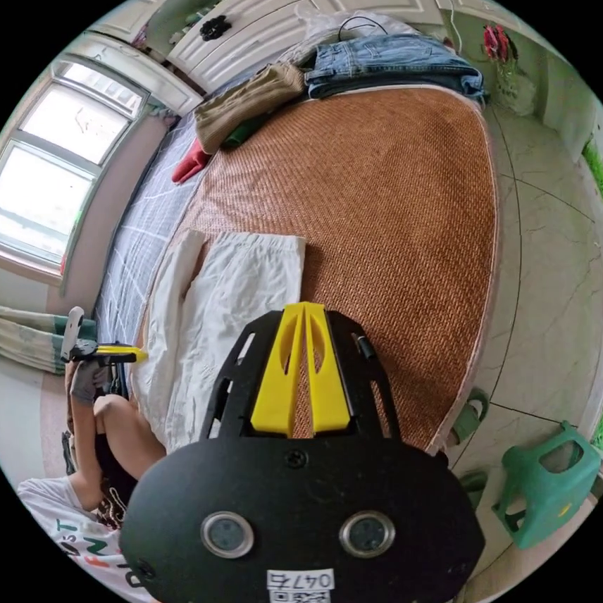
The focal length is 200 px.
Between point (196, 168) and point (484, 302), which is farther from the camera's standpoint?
point (196, 168)

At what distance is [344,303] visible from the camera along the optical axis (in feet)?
0.625

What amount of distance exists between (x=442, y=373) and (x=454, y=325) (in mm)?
42

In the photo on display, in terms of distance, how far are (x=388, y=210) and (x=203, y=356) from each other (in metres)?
0.316

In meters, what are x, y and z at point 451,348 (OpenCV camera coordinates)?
(0.126, 0.038, 0.134)

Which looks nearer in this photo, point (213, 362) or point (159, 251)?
point (213, 362)

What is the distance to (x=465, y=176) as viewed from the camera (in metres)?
0.153

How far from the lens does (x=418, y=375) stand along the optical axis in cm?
14.2

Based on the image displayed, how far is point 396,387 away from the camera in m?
0.149

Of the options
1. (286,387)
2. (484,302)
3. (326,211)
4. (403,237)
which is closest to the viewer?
(286,387)

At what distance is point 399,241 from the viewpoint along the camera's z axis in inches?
6.90

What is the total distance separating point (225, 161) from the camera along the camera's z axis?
413mm

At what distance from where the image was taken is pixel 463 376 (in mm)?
126

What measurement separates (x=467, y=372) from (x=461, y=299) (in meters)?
0.063

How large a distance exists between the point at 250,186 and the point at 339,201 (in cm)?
20.2

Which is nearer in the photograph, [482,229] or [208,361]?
[482,229]

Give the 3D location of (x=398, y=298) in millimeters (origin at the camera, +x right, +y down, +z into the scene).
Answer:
(87, -3, 166)

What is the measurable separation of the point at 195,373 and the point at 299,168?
0.366 m

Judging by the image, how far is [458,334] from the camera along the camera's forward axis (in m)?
0.135

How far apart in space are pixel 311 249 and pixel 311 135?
0.797 ft

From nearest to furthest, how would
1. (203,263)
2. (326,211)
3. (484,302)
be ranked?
(484,302) → (326,211) → (203,263)

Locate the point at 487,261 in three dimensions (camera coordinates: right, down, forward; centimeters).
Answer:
(17.3, -3.9, 13.3)

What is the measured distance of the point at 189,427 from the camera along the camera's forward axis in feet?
0.876
